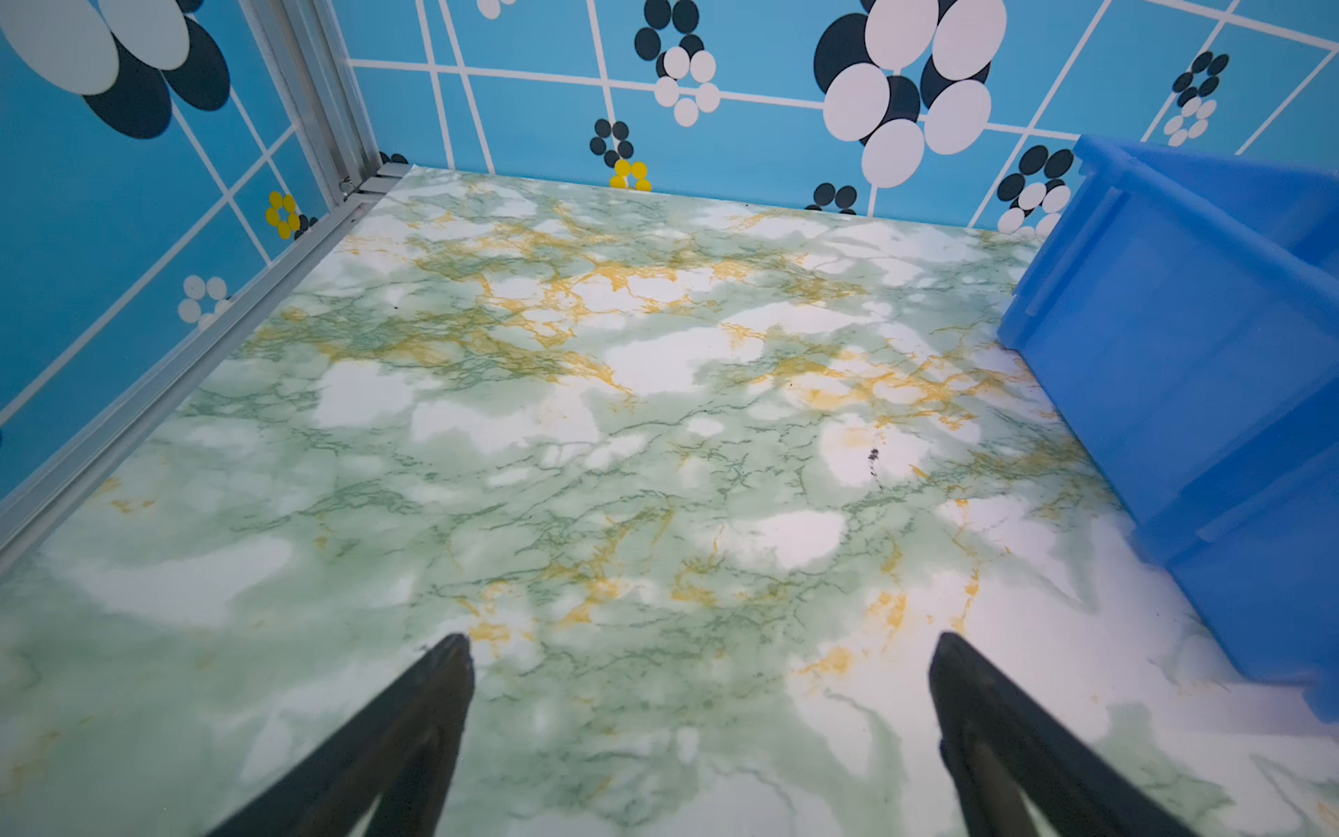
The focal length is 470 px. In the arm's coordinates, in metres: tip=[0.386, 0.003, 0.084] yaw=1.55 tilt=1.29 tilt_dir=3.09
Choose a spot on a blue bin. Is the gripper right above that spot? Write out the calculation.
Blue bin: pixel (1169, 323)
Spot straight below the gripper: (665, 753)
Error right in the picture ≈ 0.218 m
Error up in the picture ≈ 0.139 m
Picture right, in the arm's axes = (cos(yaw), sin(yaw)) = (cos(1.55), sin(1.55)) = (0.021, 1.000)
Picture up, in the arm's axes = (-sin(yaw), cos(yaw)) = (-1.000, 0.021)
Move = error right * picture right + error up * picture up = 0.218 * (0.021, 1.000) + 0.139 * (-1.000, 0.021) = (-0.134, 0.221) m
Goal = tip + move = (0.386, 0.003) + (-0.134, 0.221) = (0.252, 0.224) m
Distance to move = sqrt((-0.134)^2 + 0.221^2) = 0.258 m
Lined up (within 0.02 m)? 0.258 >= 0.02, so no
